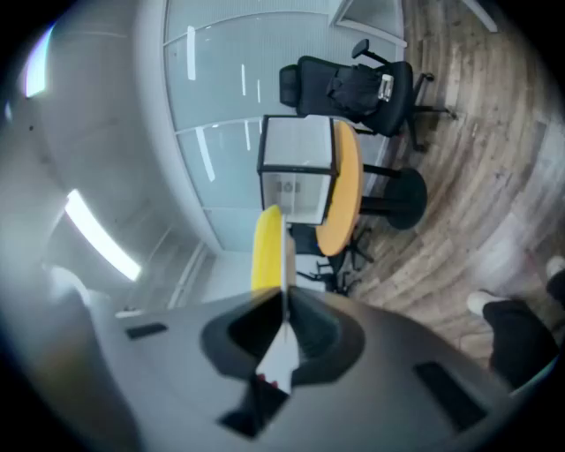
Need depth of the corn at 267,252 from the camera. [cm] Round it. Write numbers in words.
fourteen centimetres

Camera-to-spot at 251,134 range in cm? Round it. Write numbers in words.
one hundred thirteen centimetres

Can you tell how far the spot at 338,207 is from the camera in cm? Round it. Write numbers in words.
seventy centimetres

